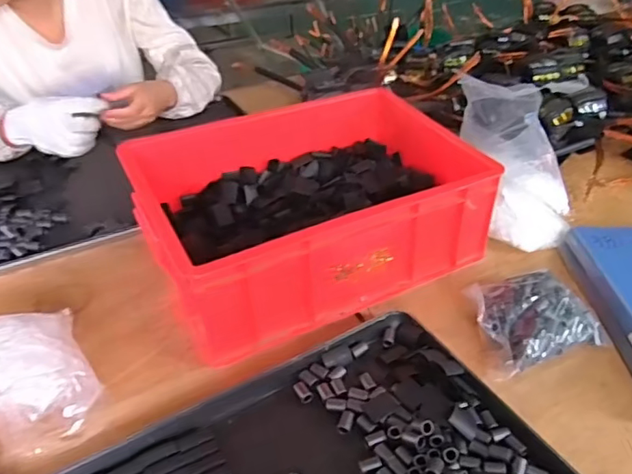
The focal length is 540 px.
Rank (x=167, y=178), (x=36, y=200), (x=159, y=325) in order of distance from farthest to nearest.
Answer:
(x=36, y=200) > (x=167, y=178) > (x=159, y=325)

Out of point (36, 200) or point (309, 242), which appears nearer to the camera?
point (309, 242)

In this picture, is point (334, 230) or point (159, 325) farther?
point (159, 325)

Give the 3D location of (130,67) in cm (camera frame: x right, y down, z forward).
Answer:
(-38.2, -35.3, 120.7)

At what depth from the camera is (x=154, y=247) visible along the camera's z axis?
0.603 metres

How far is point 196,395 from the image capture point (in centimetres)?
58.8

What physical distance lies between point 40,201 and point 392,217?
0.572m

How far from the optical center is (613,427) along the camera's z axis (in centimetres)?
52.0

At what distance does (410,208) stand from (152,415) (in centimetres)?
35.2

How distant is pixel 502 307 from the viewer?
608mm

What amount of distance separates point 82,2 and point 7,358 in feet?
2.688

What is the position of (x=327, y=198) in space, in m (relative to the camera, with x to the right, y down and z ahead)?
(0.018, -0.051, 0.736)

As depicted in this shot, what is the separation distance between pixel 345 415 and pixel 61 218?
0.542 meters

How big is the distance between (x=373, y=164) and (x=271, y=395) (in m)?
0.388

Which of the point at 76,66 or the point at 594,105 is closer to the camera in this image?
the point at 594,105

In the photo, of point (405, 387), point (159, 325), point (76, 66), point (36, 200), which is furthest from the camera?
point (76, 66)

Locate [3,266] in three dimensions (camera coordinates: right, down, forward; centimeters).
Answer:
(-40.2, 4.0, 76.0)

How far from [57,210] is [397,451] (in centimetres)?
63.4

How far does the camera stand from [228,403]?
0.558 metres

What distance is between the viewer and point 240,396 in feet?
1.851

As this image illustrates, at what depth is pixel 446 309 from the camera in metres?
0.672

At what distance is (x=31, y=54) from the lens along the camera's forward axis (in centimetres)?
111.9

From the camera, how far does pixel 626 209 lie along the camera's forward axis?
0.838 metres
